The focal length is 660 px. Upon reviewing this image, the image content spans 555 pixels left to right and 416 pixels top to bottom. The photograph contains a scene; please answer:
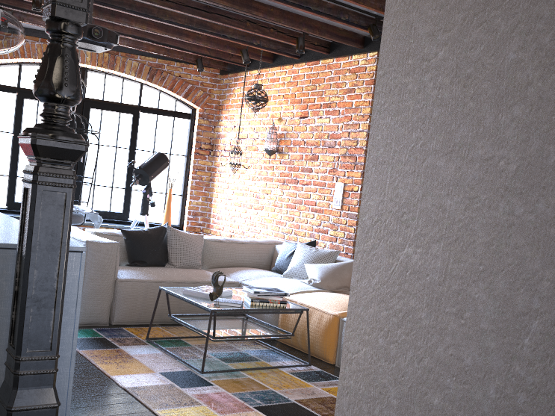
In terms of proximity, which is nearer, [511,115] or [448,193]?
[511,115]

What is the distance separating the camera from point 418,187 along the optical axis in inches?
29.9

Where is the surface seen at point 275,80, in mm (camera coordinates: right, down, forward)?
(-24, -1448, 7582)

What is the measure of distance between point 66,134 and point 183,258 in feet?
11.6

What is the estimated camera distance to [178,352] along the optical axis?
449 cm

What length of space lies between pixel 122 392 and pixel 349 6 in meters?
3.50

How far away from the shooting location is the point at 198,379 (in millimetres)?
3904

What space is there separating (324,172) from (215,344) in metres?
2.50

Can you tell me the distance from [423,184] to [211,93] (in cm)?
805

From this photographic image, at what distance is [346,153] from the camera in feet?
21.1

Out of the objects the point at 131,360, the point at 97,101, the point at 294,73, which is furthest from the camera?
the point at 97,101

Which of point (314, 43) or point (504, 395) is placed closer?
point (504, 395)

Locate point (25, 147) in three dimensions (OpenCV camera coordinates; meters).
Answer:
(-0.91, -0.22, 2.42)

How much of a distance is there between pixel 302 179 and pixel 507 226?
635 cm

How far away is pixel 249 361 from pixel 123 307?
121 cm

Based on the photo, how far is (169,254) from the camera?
5854mm

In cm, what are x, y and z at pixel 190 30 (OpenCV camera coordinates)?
(-84, -170, 644)

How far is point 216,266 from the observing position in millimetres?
6347

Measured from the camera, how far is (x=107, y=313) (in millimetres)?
5057

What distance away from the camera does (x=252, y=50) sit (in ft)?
24.3

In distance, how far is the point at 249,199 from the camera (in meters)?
7.83

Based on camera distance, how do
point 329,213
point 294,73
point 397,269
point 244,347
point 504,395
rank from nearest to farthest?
1. point 504,395
2. point 397,269
3. point 244,347
4. point 329,213
5. point 294,73

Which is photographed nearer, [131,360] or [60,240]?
[60,240]
